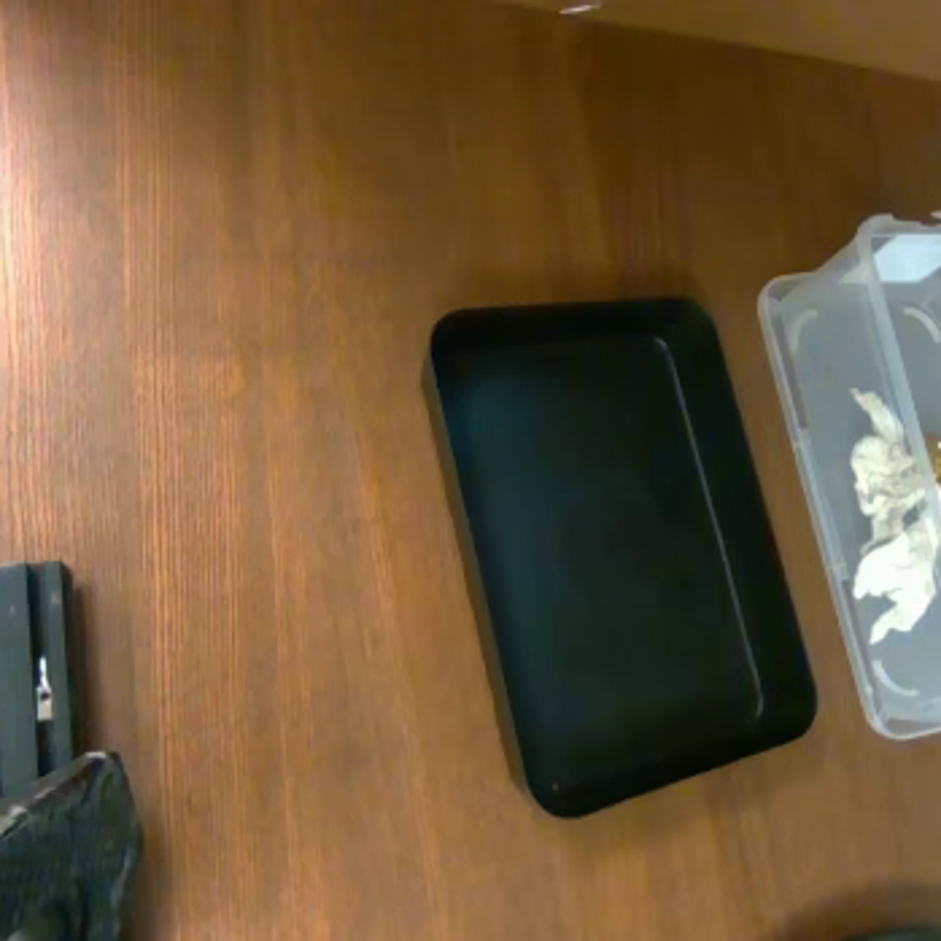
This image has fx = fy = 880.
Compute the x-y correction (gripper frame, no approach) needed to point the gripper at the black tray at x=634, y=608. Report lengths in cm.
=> 3.8cm right; 22.3cm down
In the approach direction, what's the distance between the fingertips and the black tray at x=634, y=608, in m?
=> around 0.366m
